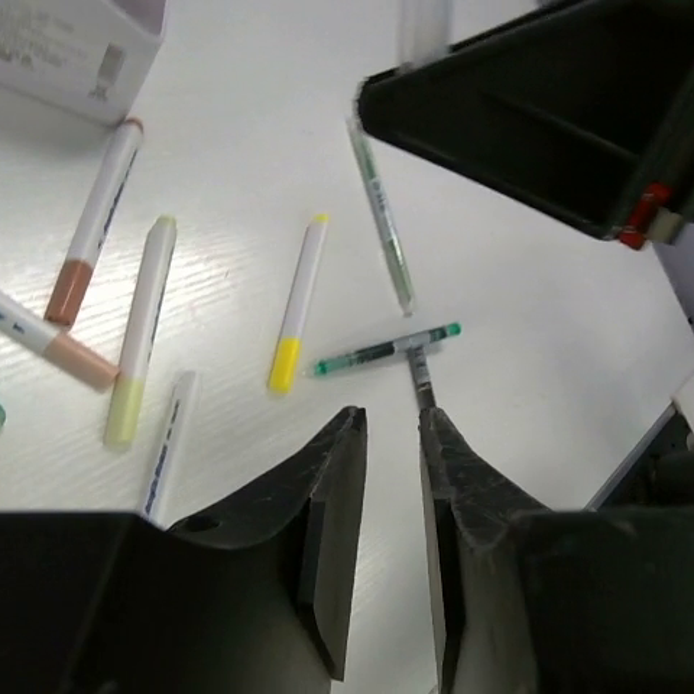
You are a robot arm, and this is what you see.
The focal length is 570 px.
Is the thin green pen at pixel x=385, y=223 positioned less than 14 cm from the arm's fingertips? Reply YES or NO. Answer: NO
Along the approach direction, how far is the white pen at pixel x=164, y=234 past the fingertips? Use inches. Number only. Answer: 6
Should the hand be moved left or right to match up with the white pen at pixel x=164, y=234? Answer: left
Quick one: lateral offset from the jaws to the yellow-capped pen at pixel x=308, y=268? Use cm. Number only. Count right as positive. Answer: -6
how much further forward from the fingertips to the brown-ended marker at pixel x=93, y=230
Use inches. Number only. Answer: 5
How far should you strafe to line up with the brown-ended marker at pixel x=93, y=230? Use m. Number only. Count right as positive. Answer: -0.15
